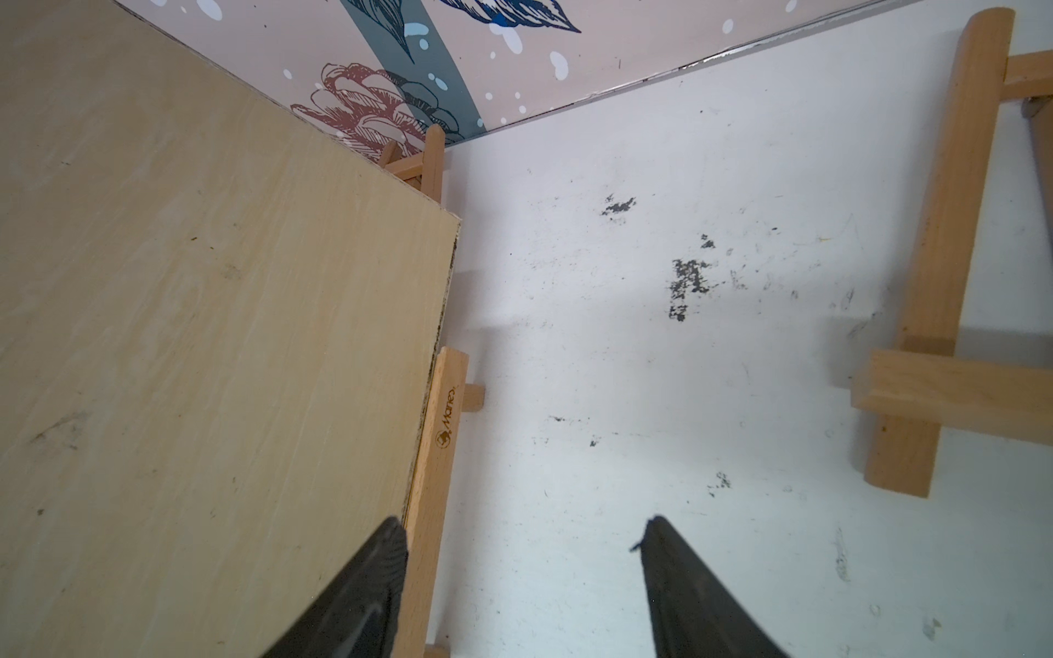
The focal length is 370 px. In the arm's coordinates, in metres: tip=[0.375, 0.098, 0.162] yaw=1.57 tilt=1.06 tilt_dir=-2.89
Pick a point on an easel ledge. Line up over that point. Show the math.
Easel ledge: pixel (428, 511)
Going straight down, the gripper lands at: (629, 552)
Offset right in the picture ≈ -0.111 m
Offset up in the picture ≈ 0.020 m
Picture right, in the arm's axes = (cos(yaw), sin(yaw)) = (cos(1.57), sin(1.57)) = (0.001, 1.000)
Picture up, in the arm's axes = (-sin(yaw), cos(yaw)) = (-1.000, 0.001)
Move = offset right × picture right + offset up × picture up = -0.111 × (0.001, 1.000) + 0.020 × (-1.000, 0.001) = (-0.020, -0.111) m
Target = tip + move = (0.375, 0.098) + (-0.020, -0.111) = (0.355, -0.013) m
Distance to move = √((-0.020)² + (-0.111)²) = 0.113 m
Lined up before the move (within 0.02 m)? 0.113 ≥ 0.02, so no
